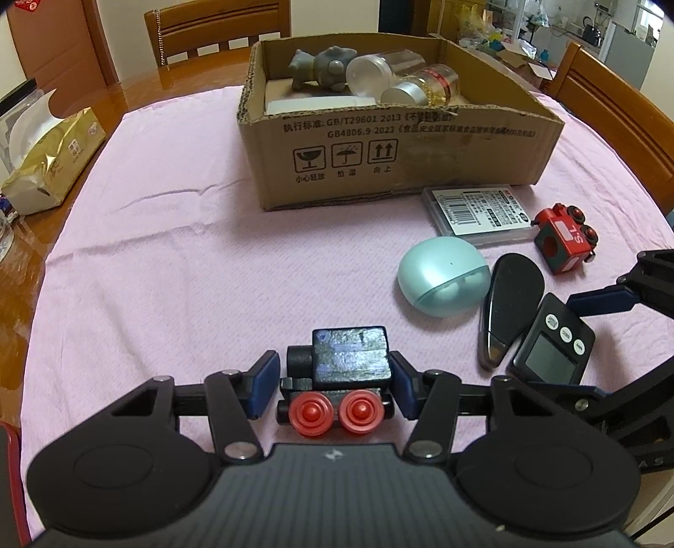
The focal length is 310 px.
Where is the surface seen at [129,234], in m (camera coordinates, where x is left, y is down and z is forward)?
(0.162, -0.039, 0.209)

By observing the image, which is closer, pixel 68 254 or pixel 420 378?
pixel 420 378

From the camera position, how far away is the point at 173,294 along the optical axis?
0.600 ft

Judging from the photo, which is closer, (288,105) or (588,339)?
(588,339)

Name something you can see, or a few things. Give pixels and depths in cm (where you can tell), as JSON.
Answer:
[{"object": "cardboard box", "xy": [404, 155], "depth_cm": 19.6}, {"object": "tissue pack", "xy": [50, 165]}, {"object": "black toy train", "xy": [343, 374], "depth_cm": 12.6}]

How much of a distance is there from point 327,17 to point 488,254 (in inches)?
81.37

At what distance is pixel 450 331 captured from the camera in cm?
17.2

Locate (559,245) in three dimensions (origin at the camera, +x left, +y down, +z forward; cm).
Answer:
(-16.2, -2.8, 18.2)

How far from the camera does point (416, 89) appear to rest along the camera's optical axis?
0.222 m

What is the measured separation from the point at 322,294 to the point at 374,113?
0.112 metres

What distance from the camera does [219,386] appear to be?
89mm

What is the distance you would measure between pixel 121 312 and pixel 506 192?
30.4 cm

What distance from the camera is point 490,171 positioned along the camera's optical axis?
8.56 inches

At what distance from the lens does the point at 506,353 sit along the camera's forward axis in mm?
155

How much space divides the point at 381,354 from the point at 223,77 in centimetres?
46.2

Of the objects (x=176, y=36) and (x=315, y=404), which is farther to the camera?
(x=176, y=36)

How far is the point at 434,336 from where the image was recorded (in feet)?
0.560

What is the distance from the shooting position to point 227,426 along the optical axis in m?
0.068
